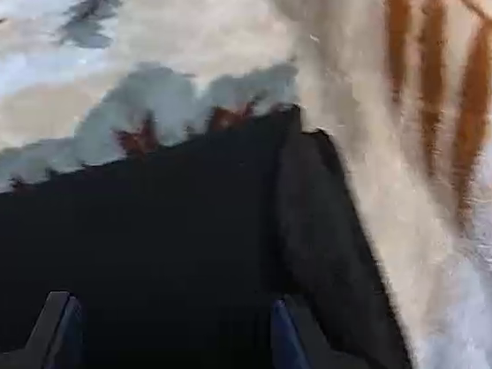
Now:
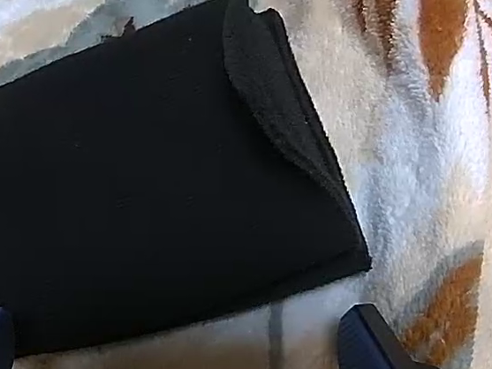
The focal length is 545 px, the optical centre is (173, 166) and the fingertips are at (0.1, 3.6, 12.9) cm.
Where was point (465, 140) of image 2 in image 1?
out of view
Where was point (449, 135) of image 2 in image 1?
out of view
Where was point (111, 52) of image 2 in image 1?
[146, 173]
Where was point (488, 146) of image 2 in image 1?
out of view
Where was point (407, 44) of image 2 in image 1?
[489, 211]
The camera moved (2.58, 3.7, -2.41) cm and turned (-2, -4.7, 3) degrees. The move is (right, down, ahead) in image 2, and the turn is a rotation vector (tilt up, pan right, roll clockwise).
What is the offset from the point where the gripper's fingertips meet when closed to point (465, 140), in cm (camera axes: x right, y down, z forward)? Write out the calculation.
In image 1: out of view, so can't triangulate
Depth ≈ 12.0 cm
Right of the camera ≈ 7.2 cm
Down from the camera ≈ -0.6 cm
From the fingertips = (right, down, depth) - fingertips = (7.2, -0.6, 12.0) - (0.1, 3.6, 12.9) = (7.1, -4.2, -0.9) cm
Between the fingers? no
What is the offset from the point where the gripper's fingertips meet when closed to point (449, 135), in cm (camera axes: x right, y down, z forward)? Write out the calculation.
In image 1: out of view, so can't triangulate
Depth ≈ 12.2 cm
Right of the camera ≈ 6.8 cm
Down from the camera ≈ -0.8 cm
From the fingertips = (right, down, depth) - fingertips = (6.8, -0.8, 12.2) - (0.1, 3.6, 12.9) = (6.7, -4.4, -0.7) cm
Between the fingers? no
